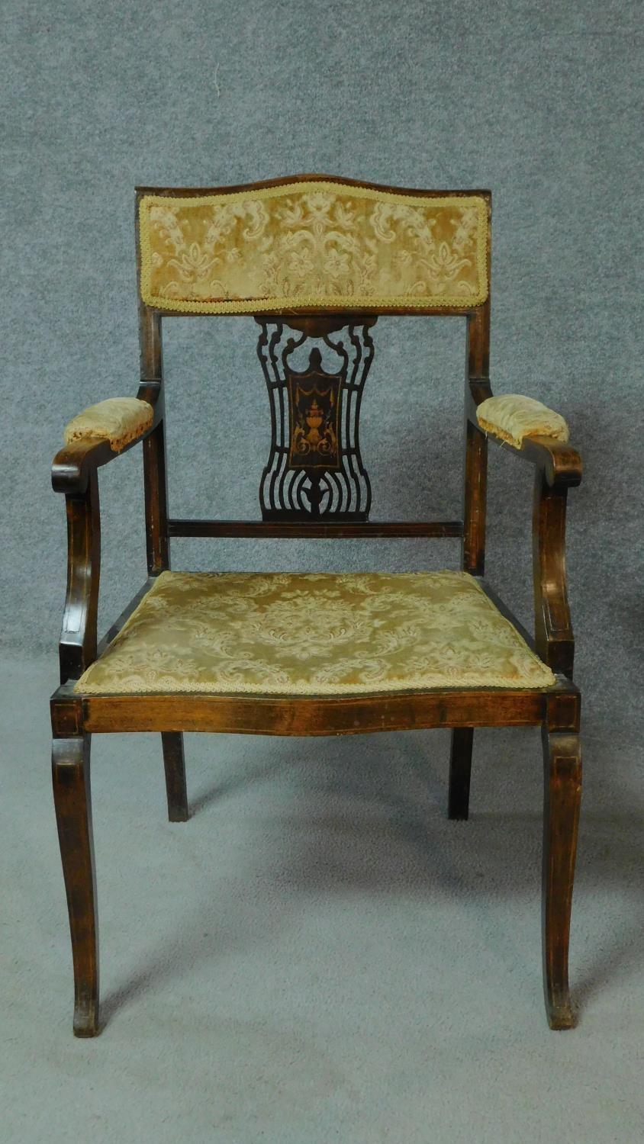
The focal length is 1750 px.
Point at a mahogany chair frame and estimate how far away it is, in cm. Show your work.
Location: (318, 711)
Edges: (64, 608), (579, 697)
Size in pixels = sqrt((579 - 64)**2 + (697 - 608)**2) = 523 px
Actual size ~ 54.6 cm
Depth = focal length * actual size / size in pixels = 1750 * 54.6 / 523 = 182.7 cm
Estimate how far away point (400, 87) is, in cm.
252.0
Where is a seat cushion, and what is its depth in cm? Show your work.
Location: (313, 637)
Edges: (110, 644), (518, 634)
Size in pixels = sqrt((518 - 110)**2 + (644 - 634)**2) = 408 px
Actual size ~ 43.9 cm
Depth = focal length * actual size / size in pixels = 1750 * 43.9 / 408 = 188.3 cm
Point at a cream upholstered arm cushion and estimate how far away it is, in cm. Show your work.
Location: (520, 419)
Edges: (476, 411), (568, 428)
Size in pixels = sqrt((568 - 476)**2 + (428 - 411)**2) = 94 px
Actual size ~ 10.2 cm
Depth = focal length * actual size / size in pixels = 1750 * 10.2 / 94 = 189.9 cm
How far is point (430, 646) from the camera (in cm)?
185.0
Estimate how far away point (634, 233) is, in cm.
250.1
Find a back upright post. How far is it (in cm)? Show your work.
Location: (470, 522)
Edges: (456, 814), (488, 297)
Size in pixels = sqrt((488 - 456)**2 + (814 - 297)**2) = 518 px
Actual size ~ 64.3 cm
Depth = focal length * actual size / size in pixels = 1750 * 64.3 / 518 = 217.2 cm
